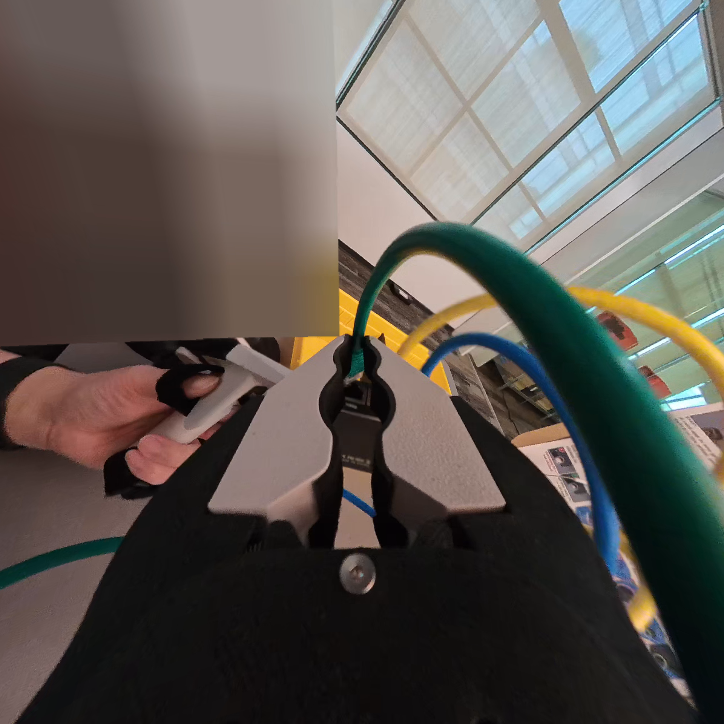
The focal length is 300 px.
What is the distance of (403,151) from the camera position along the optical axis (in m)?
2.479

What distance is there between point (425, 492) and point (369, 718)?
3.6 cm

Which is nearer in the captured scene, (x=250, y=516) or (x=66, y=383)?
(x=250, y=516)

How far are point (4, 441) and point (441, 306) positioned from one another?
3.625m

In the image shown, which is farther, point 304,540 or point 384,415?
point 384,415

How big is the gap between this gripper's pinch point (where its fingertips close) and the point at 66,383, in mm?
219

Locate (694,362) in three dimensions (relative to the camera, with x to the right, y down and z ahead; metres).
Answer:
(5.200, 0.015, 4.747)

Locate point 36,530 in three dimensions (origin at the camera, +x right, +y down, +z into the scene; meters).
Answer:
(-0.229, 0.118, 0.213)

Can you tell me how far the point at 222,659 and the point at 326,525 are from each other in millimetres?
316

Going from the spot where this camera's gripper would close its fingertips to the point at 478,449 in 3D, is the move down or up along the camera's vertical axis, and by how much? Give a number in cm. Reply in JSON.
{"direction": "down", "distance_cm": 3.4}

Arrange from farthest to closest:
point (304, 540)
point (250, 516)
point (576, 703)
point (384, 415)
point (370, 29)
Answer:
point (370, 29)
point (384, 415)
point (304, 540)
point (250, 516)
point (576, 703)

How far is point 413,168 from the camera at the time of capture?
2.572m

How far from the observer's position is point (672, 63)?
2.234 meters

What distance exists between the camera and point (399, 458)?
7.5cm

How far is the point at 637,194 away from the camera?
109.37 inches

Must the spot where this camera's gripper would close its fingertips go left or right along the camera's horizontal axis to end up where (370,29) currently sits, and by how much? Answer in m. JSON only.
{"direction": "right", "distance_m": 0.060}

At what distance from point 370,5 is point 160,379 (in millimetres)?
2835

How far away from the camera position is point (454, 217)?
2.898m

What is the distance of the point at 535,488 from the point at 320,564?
0.049m

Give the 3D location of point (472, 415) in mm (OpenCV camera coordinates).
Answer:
(32, 16, 89)

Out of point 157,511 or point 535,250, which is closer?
point 157,511

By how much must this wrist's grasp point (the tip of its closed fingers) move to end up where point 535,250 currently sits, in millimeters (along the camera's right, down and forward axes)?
(1797, -1147, 2994)

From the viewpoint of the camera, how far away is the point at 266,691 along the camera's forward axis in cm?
3.9

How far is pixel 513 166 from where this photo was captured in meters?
2.630

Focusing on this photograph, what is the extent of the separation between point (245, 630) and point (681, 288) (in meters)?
5.458

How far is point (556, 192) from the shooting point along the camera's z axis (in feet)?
9.230

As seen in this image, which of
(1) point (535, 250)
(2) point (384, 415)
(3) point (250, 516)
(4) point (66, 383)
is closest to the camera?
(3) point (250, 516)
